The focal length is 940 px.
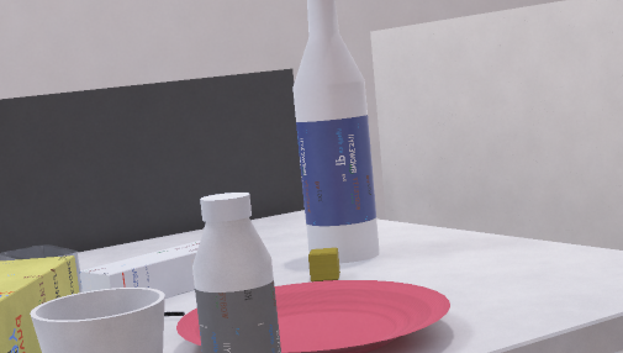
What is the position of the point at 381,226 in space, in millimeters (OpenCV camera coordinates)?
(88, 63, 1196)

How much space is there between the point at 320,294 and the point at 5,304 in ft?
0.890

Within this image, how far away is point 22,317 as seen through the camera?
0.677m

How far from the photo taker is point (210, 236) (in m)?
0.557

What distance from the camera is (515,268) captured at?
897 mm

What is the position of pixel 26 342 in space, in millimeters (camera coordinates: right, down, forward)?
(-210, 122, 679)

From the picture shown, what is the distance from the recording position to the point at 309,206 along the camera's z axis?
39.53 inches

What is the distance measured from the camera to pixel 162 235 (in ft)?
4.255

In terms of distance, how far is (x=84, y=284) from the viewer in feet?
2.887

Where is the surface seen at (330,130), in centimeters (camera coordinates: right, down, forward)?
(1.9, -4.7, 97.7)

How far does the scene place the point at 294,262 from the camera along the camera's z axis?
102.0cm

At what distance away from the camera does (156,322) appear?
536mm

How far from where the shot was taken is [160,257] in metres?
0.914
